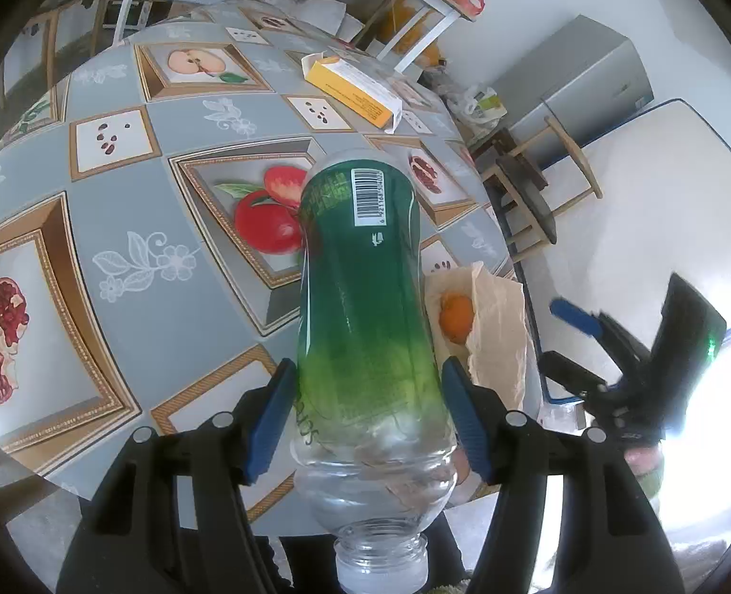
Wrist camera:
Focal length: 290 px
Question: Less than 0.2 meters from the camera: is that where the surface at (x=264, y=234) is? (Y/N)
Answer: Y

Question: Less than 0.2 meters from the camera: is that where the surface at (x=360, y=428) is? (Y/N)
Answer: Y

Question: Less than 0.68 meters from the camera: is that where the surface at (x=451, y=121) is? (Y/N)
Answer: Y

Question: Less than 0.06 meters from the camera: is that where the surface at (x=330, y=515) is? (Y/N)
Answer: N

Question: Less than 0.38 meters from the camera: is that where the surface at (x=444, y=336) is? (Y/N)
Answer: Y

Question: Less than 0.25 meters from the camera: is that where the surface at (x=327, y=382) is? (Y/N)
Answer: Y

